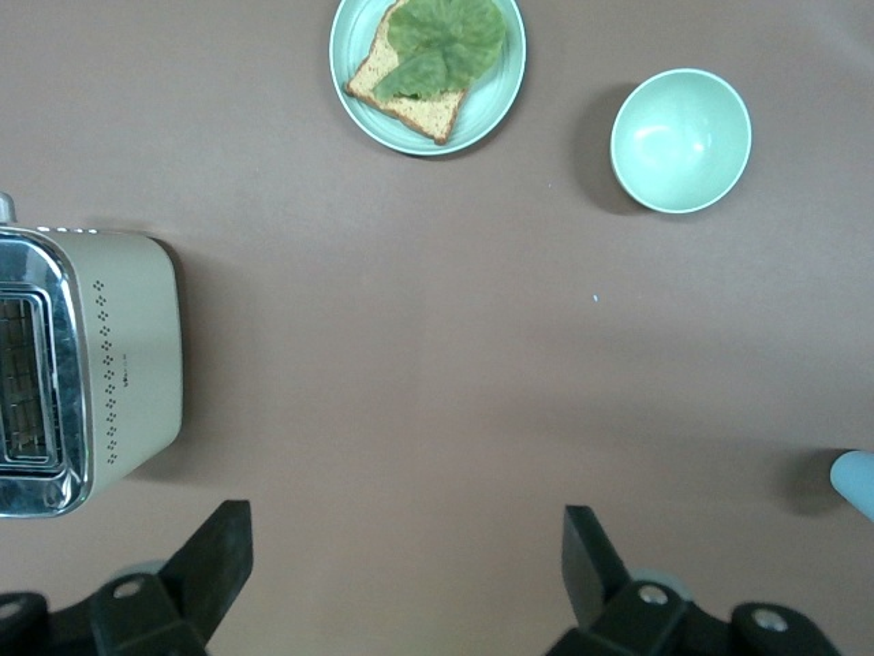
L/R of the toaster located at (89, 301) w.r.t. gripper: left
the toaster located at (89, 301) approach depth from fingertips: 0.290 meters
